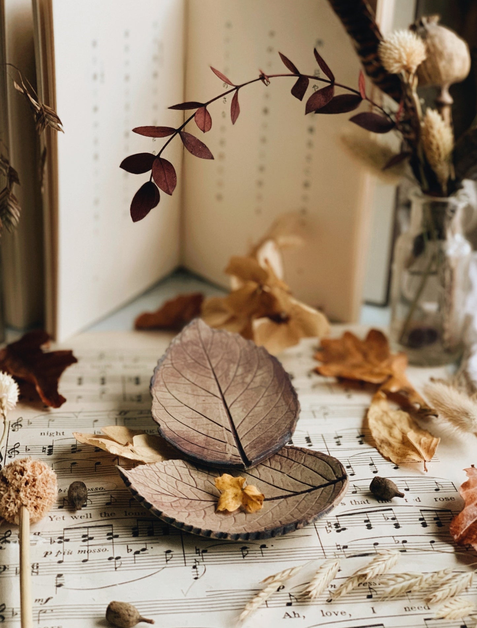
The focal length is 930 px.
the depth at the surface at (101, 85)?
a. 84.7 cm
b. 50.3 cm
Answer: b. 50.3 cm
Farther one, the surface at (97, 54) or the surface at (278, 220)?
a. the surface at (278, 220)
b. the surface at (97, 54)
Answer: a. the surface at (278, 220)
Estimate the camera's range to the pressed red leaf branch.
a. 79.1 cm
b. 42.9 cm
Answer: b. 42.9 cm
Tell me how far into the scene the stack of leaf dishes sits, measured from the camera.
a. 17.5 cm
b. 71.3 cm
c. 44.6 cm
d. 27.9 cm
Answer: c. 44.6 cm
Depth estimate for the surface at (11, 213), please.
a. 24.8 cm
b. 43.6 cm
Answer: b. 43.6 cm
